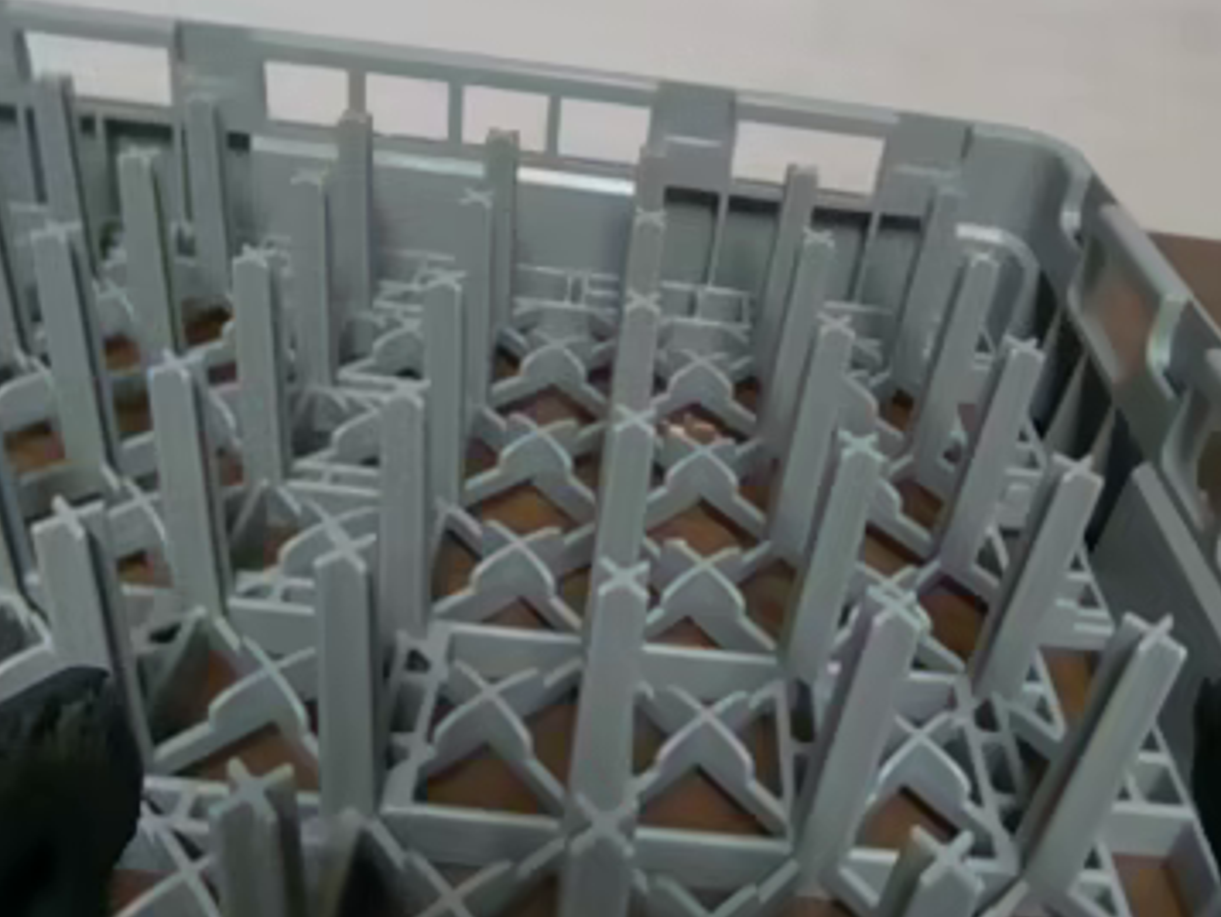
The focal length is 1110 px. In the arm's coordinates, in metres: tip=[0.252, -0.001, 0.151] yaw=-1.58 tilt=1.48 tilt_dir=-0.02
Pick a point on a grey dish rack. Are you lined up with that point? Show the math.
Grey dish rack: at (641, 350)
Where the gripper would land if it went straight down: below the picture
Error right in the picture ≈ 0.012 m
Error up in the picture ≈ 0.248 m
Picture right, in the arm's axes = (cos(yaw), sin(yaw)) = (cos(-1.58), sin(-1.58)) = (-0.009, -1.000)
Picture up, in the arm's axes = (-sin(yaw), cos(yaw)) = (1.000, -0.009)
Move = error right × picture right + error up × picture up = 0.012 × (-0.009, -1.000) + 0.248 × (1.000, -0.009) = (0.248, -0.014) m
Target = tip + move = (0.252, -0.001) + (0.248, -0.014) = (0.500, -0.015) m
Length of the move = √(0.248² + (-0.014)²) = 0.248 m
Lined up (within 0.02 m)? 0.248 ≥ 0.02, so no
